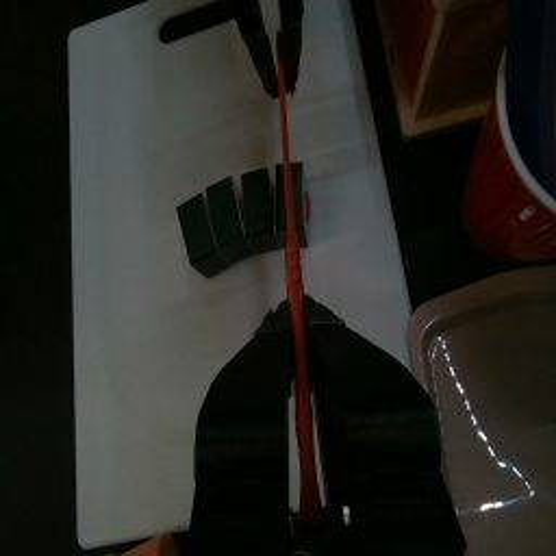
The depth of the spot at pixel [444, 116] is 0.248 metres.
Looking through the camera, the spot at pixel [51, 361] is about 0.273 metres away.
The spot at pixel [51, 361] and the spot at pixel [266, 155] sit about 0.215 metres from each other.
